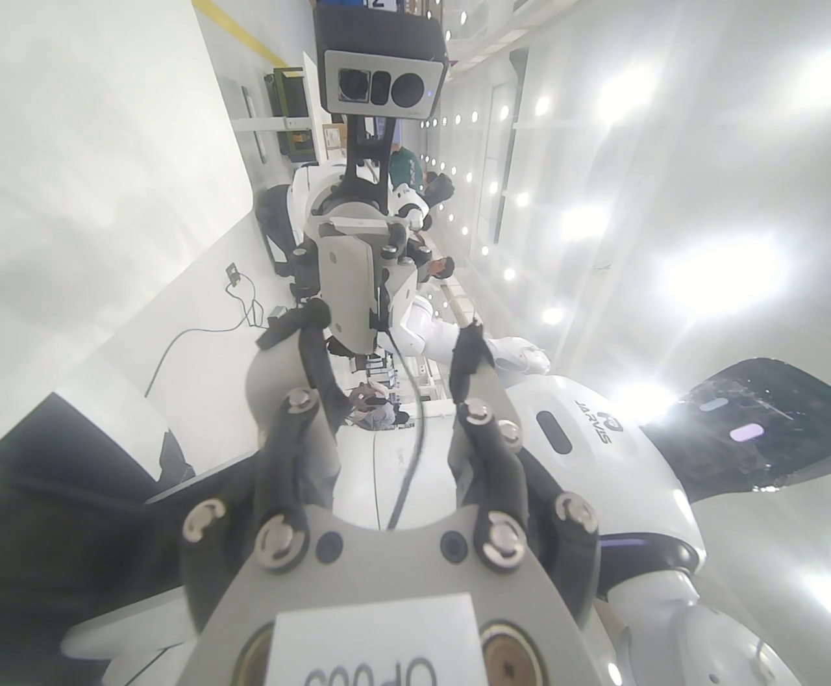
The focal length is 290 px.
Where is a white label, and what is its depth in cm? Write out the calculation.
Location: (422, 642)
Edge pixels: (272, 639), (479, 639)
Apparent size = 479 - 272 = 207 px
Actual size ≈ 3.5 cm
Distance from the camera = focal length × actual size / apparent size = 290 × 3.5 / 207 = 4.9 cm
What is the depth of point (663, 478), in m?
0.38
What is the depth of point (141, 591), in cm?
52.0
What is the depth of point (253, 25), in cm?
236.3
